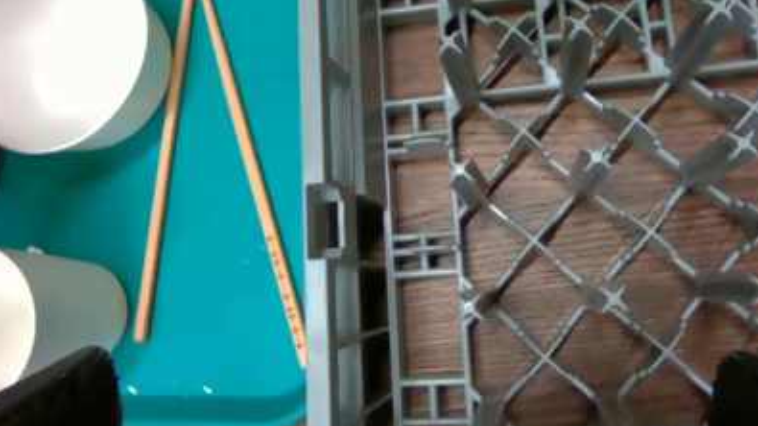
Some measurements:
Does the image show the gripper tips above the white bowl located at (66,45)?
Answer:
No
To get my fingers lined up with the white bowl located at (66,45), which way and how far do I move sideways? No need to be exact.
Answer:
Left 21 centimetres
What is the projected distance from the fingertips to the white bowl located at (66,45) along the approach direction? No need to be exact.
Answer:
29 centimetres
